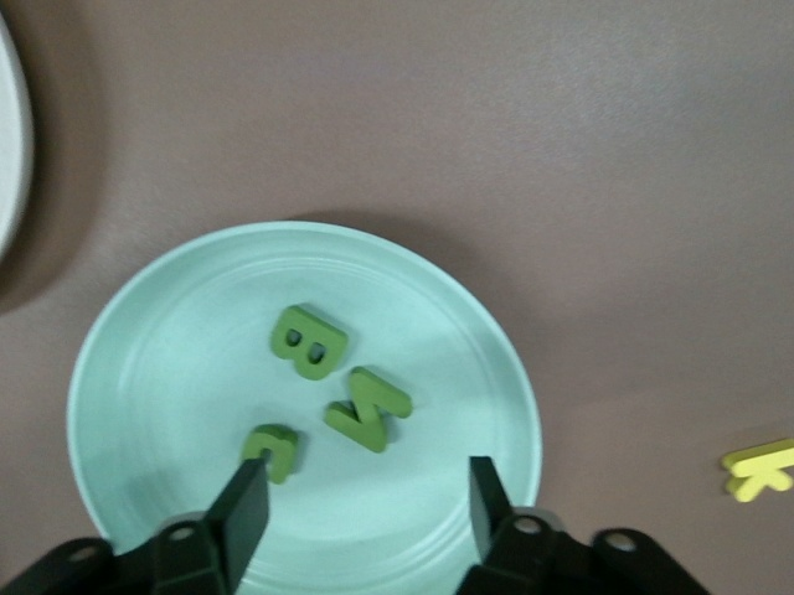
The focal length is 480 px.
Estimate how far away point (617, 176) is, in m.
0.194
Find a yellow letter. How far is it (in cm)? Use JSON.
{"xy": [761, 470], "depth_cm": 21.6}
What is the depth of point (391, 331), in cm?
20.5
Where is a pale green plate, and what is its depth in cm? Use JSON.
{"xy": [163, 372], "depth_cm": 20.9}
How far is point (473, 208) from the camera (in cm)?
19.8
